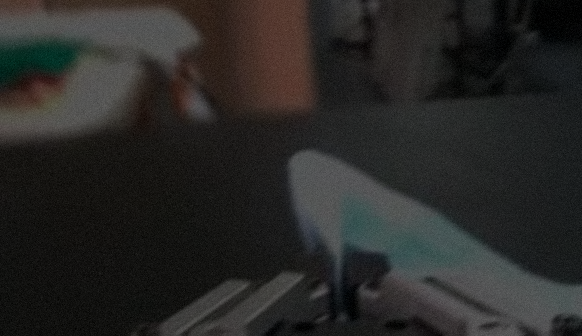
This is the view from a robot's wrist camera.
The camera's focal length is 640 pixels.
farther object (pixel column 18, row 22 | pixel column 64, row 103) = Pixel column 18, row 22.
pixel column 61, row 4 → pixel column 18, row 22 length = 863 mm.
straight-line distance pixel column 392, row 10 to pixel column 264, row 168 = 2547 mm.
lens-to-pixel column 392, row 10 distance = 2897 mm.
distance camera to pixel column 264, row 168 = 507 mm.
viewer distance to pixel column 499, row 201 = 433 mm.
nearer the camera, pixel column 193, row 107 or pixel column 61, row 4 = Pixel column 193, row 107.
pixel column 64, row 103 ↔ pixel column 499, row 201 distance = 458 mm.
